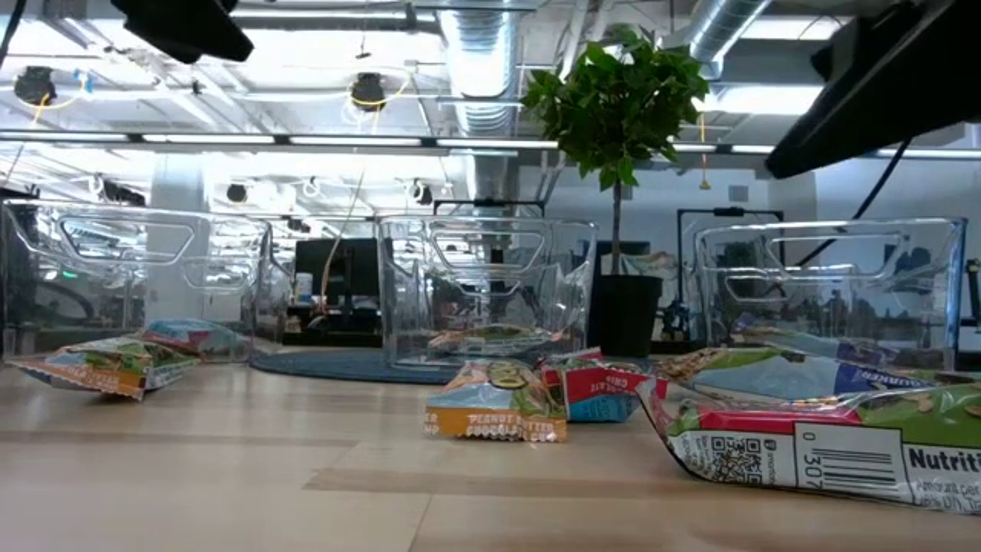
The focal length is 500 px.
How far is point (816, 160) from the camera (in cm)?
18.3
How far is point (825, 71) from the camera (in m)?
0.274
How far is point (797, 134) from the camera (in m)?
0.215
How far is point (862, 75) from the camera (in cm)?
21.4
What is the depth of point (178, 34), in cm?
26.2
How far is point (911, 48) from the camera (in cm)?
16.5
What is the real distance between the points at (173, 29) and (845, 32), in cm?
33.1
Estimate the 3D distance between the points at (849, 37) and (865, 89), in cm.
7.4
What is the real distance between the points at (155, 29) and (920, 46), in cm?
33.8
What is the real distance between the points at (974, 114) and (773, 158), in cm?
6.5
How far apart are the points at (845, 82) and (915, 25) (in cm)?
3.8
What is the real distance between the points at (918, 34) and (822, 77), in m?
0.124
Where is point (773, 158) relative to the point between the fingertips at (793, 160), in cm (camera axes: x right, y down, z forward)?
0.1, -0.4, 1.6
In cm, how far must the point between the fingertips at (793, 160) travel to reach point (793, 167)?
1.7
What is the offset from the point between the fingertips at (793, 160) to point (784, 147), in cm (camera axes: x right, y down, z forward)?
0.5, -0.9, 1.5
